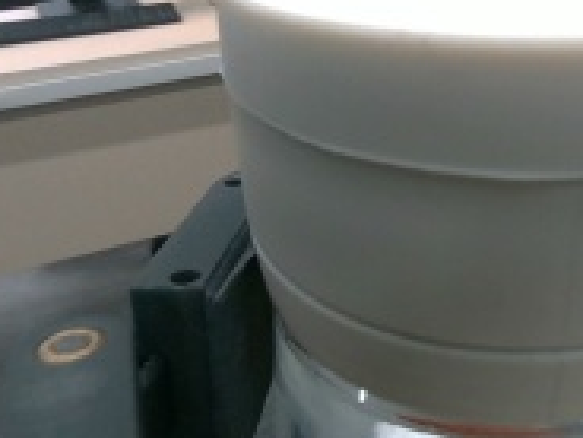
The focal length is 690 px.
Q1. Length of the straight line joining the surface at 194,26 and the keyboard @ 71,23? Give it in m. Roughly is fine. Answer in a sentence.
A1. The direct distance between the surface at 194,26 and the keyboard @ 71,23 works out to 0.33 m.

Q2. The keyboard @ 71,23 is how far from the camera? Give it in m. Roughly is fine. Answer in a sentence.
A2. The distance between the lens and the keyboard @ 71,23 is 1.74 m.

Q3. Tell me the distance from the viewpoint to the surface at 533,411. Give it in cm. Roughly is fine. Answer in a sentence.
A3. In camera coordinates, the surface at 533,411 has a depth of 6 cm.

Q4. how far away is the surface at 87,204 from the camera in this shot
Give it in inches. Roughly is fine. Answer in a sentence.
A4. The z-distance from the camera to the surface at 87,204 is 61 in.

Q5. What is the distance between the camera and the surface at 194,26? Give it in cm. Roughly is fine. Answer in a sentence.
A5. Relative to the camera, the surface at 194,26 sits at a depth of 160 cm.

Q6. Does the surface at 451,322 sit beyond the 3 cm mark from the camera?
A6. yes

